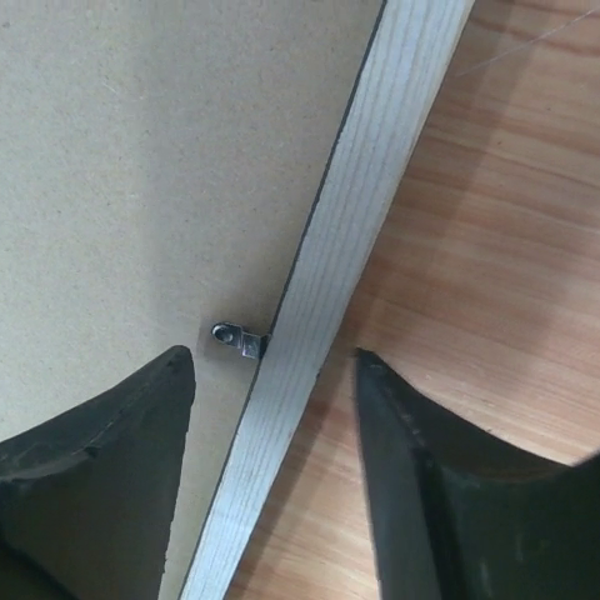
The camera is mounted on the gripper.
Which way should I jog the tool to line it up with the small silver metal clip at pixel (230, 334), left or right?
left
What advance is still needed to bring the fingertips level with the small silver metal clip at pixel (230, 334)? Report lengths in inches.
0.4
